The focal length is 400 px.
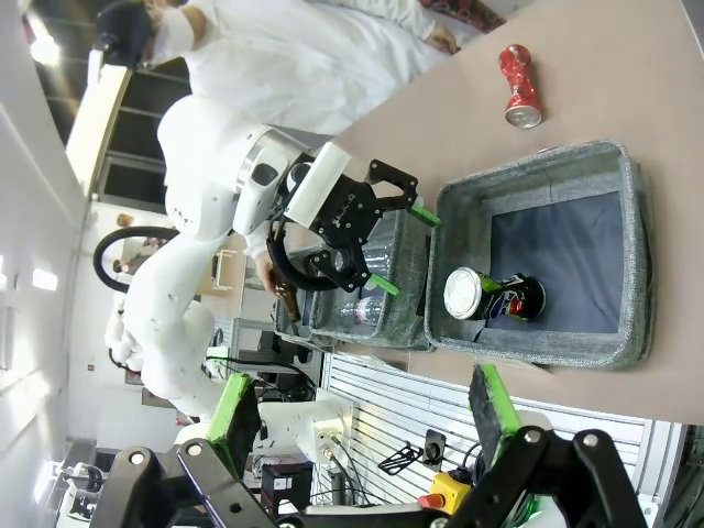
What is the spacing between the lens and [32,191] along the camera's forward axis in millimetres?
2615

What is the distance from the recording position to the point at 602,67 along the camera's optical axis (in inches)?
15.80

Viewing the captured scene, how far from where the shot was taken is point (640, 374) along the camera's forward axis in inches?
13.14

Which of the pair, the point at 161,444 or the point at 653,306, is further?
the point at 161,444

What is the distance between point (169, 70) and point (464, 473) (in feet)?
19.40

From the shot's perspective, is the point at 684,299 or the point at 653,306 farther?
the point at 653,306

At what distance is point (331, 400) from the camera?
110.3cm

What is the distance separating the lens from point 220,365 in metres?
2.26

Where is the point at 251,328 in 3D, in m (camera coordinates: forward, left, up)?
(2.935, 0.758, -0.425)

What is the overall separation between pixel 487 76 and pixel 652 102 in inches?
12.40

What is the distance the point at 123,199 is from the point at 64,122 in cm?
136.9

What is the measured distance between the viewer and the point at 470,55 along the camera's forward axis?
0.64 meters

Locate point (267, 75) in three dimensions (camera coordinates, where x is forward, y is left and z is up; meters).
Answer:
(0.885, 0.206, 0.481)

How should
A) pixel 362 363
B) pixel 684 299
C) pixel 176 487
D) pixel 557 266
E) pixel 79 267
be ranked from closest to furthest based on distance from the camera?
pixel 176 487, pixel 684 299, pixel 557 266, pixel 362 363, pixel 79 267

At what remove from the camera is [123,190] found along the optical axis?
4741mm

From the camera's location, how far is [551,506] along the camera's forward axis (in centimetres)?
47.6

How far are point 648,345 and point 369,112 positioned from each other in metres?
0.83
